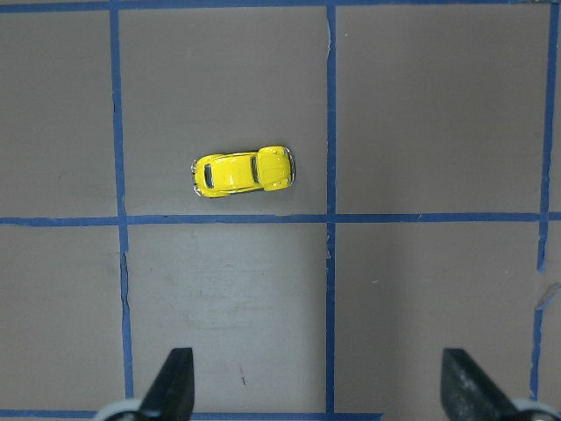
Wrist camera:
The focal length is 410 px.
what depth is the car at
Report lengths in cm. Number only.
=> 43.3
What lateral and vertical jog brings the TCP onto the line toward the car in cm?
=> left by 2.9, then up by 7.2
